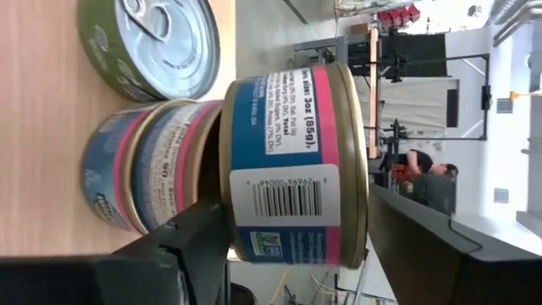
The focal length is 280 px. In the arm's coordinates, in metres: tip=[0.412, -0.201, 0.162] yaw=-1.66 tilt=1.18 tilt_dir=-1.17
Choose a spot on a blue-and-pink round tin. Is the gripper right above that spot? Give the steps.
Blue-and-pink round tin: pixel (292, 165)
Going straight down, the gripper lands at: (103, 189)
Gap right in the image ≈ -0.020 m (measured parallel to the ground, though from here the point appears right of the landing spot)
Gap up in the image ≈ 0.012 m
Image right, in the arm's axes = (cos(yaw), sin(yaw)) = (cos(-1.66), sin(-1.66)) = (-0.089, -0.996)
Image up, in the arm's axes = (-sin(yaw), cos(yaw)) = (0.996, -0.089)
Move = gap right × image right + gap up × image up = -0.020 × (-0.089, -0.996) + 0.012 × (0.996, -0.089) = (0.014, 0.019) m
New position = tip + move = (0.412, -0.201) + (0.014, 0.019) = (0.426, -0.182) m
Length of the move = √(0.014² + 0.019²) = 0.024 m
Lined up (within 0.02 m)? 0.024 ≥ 0.02, so no
